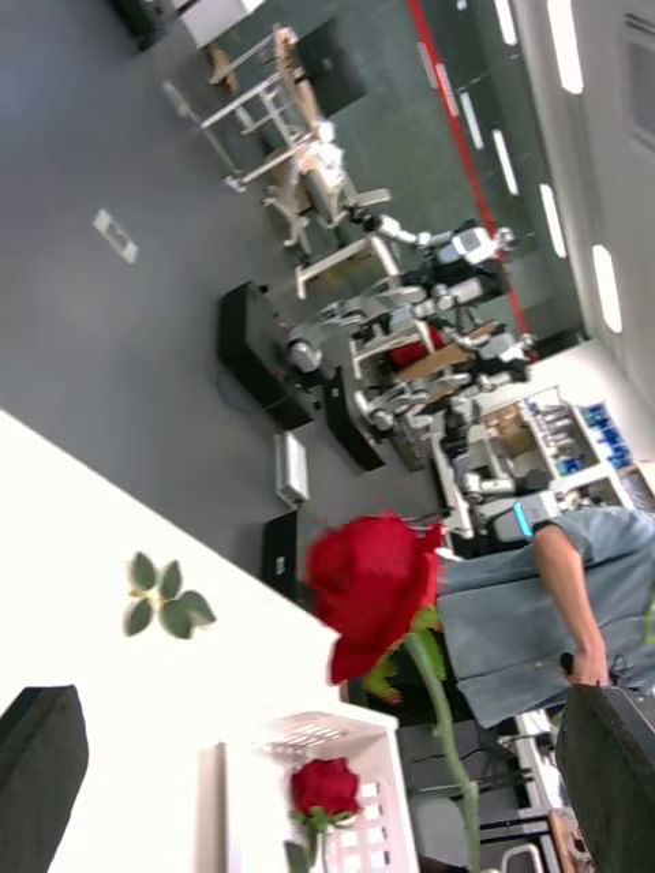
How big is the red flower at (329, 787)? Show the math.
Real size ~ 8.3 cm
Edges: (291, 789), (358, 786)
Size in pixels = sqrt((358 - 291)**2 + (789 - 786)**2) = 67 px
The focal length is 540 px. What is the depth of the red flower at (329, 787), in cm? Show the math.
Depth = focal length * real size / size in pixels = 540 * 8.3 / 67 = 66.9 cm
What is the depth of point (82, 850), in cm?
42.1
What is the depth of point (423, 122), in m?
4.829
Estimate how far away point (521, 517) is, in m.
2.161
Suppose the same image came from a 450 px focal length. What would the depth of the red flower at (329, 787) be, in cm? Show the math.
Depth = focal length * real size / size in pixels = 450 * 8.3 / 67 = 55.7 cm
